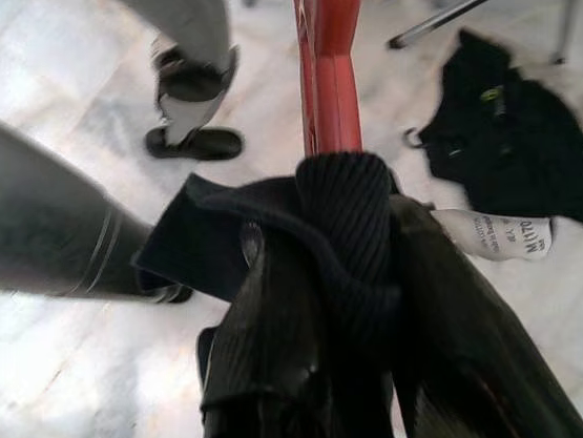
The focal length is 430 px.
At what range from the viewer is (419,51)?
0.884 meters

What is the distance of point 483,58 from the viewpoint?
2.876ft

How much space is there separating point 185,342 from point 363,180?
29.74 inches

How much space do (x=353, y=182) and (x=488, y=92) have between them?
0.932 m

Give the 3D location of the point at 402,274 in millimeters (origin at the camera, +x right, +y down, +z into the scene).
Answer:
(17, 8, 64)

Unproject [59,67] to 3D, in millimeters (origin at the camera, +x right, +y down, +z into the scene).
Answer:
(-435, -283, 793)

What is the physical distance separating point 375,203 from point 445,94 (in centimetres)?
88.8

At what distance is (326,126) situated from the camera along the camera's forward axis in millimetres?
91

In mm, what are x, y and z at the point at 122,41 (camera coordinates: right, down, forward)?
(-326, -342, 814)

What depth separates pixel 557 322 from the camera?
0.864 metres

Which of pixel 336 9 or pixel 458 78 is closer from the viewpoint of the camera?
pixel 336 9

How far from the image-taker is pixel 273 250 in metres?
0.066

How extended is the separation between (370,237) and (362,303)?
10 millimetres

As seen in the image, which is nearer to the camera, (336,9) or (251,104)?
(336,9)

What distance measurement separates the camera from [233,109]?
82.3cm

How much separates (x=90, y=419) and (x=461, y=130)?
2.871 ft

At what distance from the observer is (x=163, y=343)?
0.747m

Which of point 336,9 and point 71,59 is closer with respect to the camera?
point 336,9

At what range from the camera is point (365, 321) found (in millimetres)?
62

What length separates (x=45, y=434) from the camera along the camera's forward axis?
0.716m

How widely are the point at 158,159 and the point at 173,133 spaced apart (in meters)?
0.151
